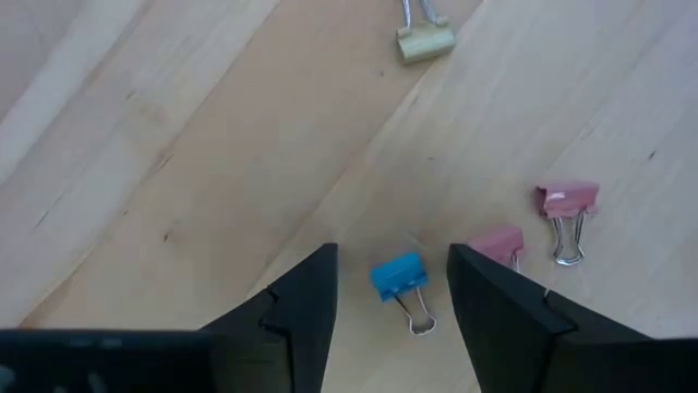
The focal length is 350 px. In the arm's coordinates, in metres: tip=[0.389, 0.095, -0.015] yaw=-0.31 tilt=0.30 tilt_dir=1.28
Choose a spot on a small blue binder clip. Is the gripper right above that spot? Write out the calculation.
Small blue binder clip: pixel (398, 276)
Spot straight below the gripper: (384, 261)
Gap right in the picture: about 0.003 m
Gap up in the picture: about -0.002 m
Picture right, in the arm's axes = (cos(yaw), sin(yaw)) = (cos(-0.31), sin(-0.31)) = (0.952, -0.305)
Picture up, in the arm's axes = (-sin(yaw), cos(yaw)) = (0.305, 0.952)
Move = gap right * picture right + gap up * picture up = 0.003 * (0.952, -0.305) + (-0.002) * (0.305, 0.952) = (0.002, -0.003) m
New position = tip + move = (0.389, 0.095) + (0.002, -0.003) = (0.391, 0.092) m
Distance to move = sqrt(0.002^2 + (-0.003)^2) = 0.004 m
Lined up (within 0.02 m)? 0.004 < 0.02, so yes
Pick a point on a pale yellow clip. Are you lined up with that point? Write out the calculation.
Pale yellow clip: pixel (424, 43)
Spot straight below the gripper: (384, 261)
Gap right in the picture: about 0.009 m
Gap up in the picture: about 0.061 m
Picture right, in the arm's axes = (cos(yaw), sin(yaw)) = (cos(-0.31), sin(-0.31)) = (0.952, -0.305)
Picture up, in the arm's axes = (-sin(yaw), cos(yaw)) = (0.305, 0.952)
Move = gap right * picture right + gap up * picture up = 0.009 * (0.952, -0.305) + 0.061 * (0.305, 0.952) = (0.027, 0.055) m
New position = tip + move = (0.389, 0.095) + (0.027, 0.055) = (0.416, 0.150) m
Distance to move = sqrt(0.027^2 + 0.055^2) = 0.061 m
Lined up (within 0.02 m)? 0.061 >= 0.02, so no
